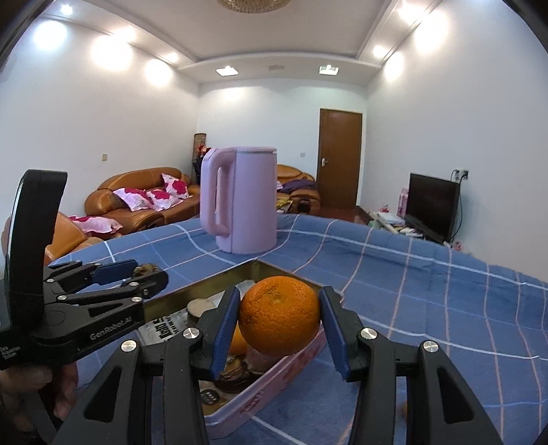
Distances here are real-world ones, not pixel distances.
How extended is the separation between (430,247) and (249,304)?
388 millimetres

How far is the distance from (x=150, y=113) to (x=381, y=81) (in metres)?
3.808

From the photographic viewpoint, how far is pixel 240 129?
13.693ft

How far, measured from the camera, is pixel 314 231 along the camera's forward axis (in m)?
0.470

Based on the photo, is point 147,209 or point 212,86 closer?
point 147,209

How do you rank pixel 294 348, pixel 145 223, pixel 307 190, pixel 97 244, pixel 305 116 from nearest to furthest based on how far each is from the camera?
pixel 294 348 < pixel 97 244 < pixel 145 223 < pixel 307 190 < pixel 305 116

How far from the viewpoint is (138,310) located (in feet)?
0.360

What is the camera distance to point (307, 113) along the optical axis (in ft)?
12.990

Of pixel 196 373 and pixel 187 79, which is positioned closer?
pixel 196 373

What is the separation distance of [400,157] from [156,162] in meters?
3.649

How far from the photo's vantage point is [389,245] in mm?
374

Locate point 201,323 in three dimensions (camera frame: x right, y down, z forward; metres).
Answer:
(-0.030, 0.042, 0.080)

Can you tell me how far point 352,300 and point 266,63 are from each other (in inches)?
165.44

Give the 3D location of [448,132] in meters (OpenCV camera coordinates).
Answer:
(1.489, -0.812, 1.304)

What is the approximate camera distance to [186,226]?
1.639 feet

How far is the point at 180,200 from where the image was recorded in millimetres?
2756

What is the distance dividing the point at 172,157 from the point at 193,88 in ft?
5.708

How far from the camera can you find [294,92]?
12.724 ft

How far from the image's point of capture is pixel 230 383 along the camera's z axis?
0.142 meters

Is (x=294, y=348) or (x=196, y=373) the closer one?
(x=196, y=373)

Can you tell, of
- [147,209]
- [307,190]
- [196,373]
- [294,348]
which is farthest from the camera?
[307,190]

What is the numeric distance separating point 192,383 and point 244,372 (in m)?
0.130

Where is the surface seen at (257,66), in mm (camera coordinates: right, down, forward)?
(-330, -2959, 3326)
